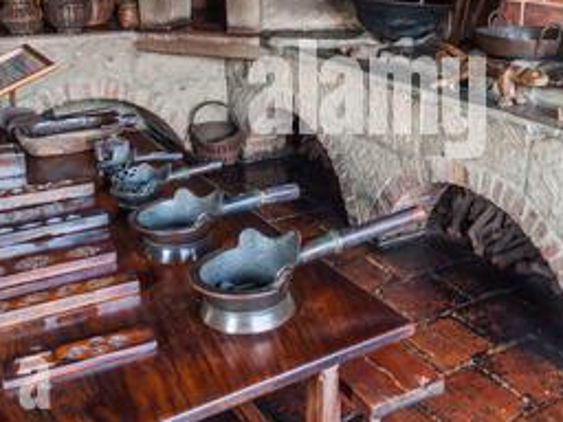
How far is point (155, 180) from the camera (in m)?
2.484
